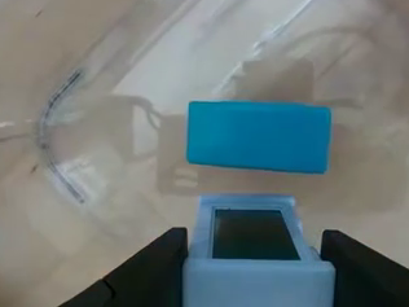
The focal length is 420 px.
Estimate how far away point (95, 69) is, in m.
0.170
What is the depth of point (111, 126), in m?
0.174
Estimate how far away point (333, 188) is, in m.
0.168
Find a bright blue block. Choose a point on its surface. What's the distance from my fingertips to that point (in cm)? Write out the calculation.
Where the fingertips would meet: pixel (252, 247), depth: about 11.0 cm
Bright blue block: pixel (258, 137), depth: about 10.2 cm
Ahead = object depth - fingertip depth = 10.2 - 11.0 = -0.8 cm
Right of the fingertips: about 0.1 cm
Down from the fingertips: about -2.8 cm
Total distance = sqrt(ahead^2 + right^2 + down^2) = sqrt((-0.8)^2 + 0.1^2 + (-2.8)^2) = 2.9 cm
